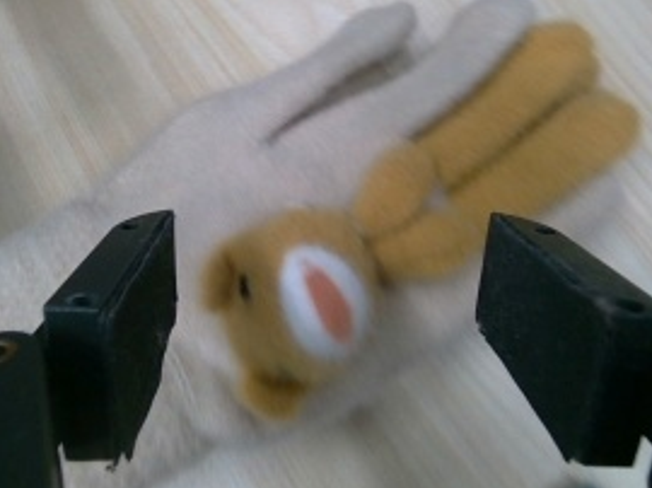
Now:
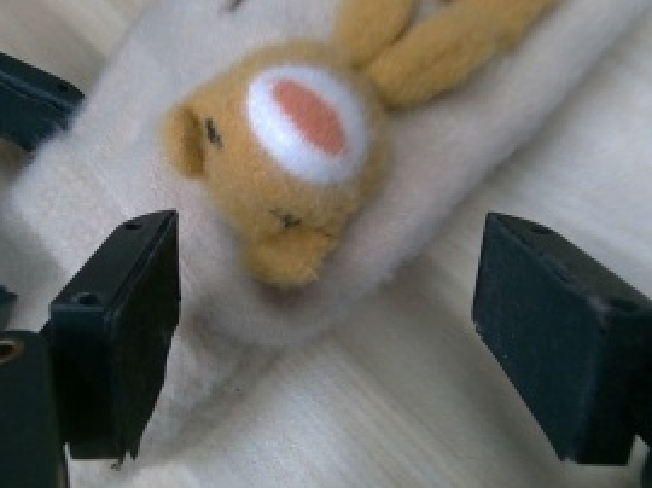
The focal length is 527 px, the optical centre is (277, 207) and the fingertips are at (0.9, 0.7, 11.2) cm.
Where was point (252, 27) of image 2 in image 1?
[286, 170]
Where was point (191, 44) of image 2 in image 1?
[230, 165]
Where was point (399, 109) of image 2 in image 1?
[391, 284]
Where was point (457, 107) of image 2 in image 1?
[431, 287]
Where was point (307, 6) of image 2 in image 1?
[338, 164]
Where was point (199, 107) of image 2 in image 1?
[237, 261]
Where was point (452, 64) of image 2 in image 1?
[442, 265]
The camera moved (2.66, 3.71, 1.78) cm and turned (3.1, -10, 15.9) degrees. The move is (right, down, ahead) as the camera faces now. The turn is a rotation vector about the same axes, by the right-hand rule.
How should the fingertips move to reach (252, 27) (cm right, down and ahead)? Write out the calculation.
In image 1: (286, 170)
Lens distortion: small
With the camera's turn undone = (286, 170) rotated by (-3.1, 10, -15.9) degrees = (371, 184)
Parallax in y = 184 - 27 = 157 px
Pixels from centre = 184 - 207 = -23 px
Depth = (focal length * move down - pixels from centre * move ahead) / parallax = (527 * 3.71 - (-23) * 1.78) / 157 = (1955.17 - (-40.94)) / 157 = 1996.11 / 157 = 12.7 cm
Right of the camera = (x - centre x) * depth / focal length = (252 - 277) * 12.7 / 527 = -0.6 cm
Down from the camera = (y - centre y) * depth / focal length = (27 - 207) * 12.7 / 527 = -4.3 cm
From the fingertips = (right, down, depth) - fingertips = (-0.6, -4.3, 12.7) - (0.9, 0.7, 11.2) = (-1.5, -5.0, 1.5) cm
Between the fingers? no
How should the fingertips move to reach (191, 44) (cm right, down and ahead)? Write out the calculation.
In image 1: (230, 165)
Lens distortion: small
With the camera's turn undone = (230, 165) rotated by (-3.1, 10, -15.9) degrees = (315, 195)
Parallax in y = 195 - 44 = 151 px
Pixels from centre = 195 - 207 = -12 px
Depth = (focal length * move down - pixels from centre * move ahead) / parallax = (527 * 3.71 - (-12) * 1.78) / 151 = (1955.17 - (-21.36)) / 151 = 1976.53 / 151 = 13.1 cm
Right of the camera = (x - centre x) * depth / focal length = (191 - 277) * 13.1 / 527 = -2.1 cm
Down from the camera = (y - centre y) * depth / focal length = (44 - 207) * 13.1 / 527 = -4.1 cm
From the fingertips = (right, down, depth) - fingertips = (-2.1, -4.1, 13.1) - (0.9, 0.7, 11.2) = (-3.0, -4.8, 1.9) cm
Between the fingers? no
